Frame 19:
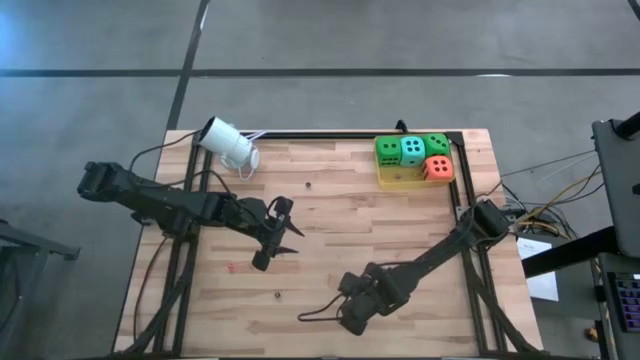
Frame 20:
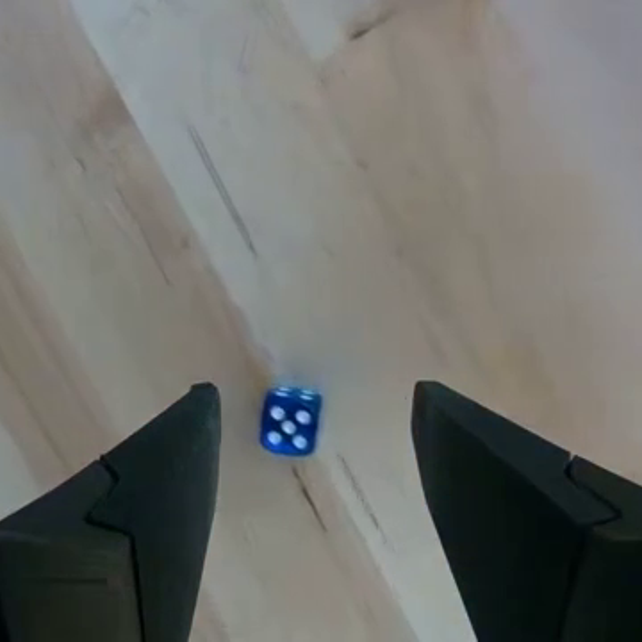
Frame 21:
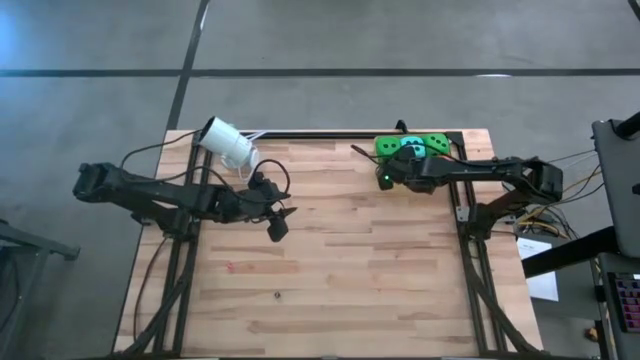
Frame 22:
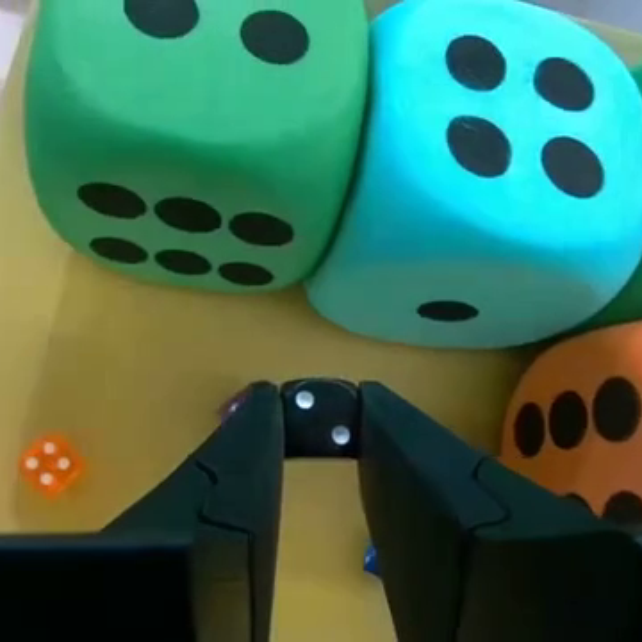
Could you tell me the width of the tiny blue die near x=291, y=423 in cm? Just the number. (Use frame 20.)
1.4

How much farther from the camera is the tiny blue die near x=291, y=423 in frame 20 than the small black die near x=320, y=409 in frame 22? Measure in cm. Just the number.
3.5

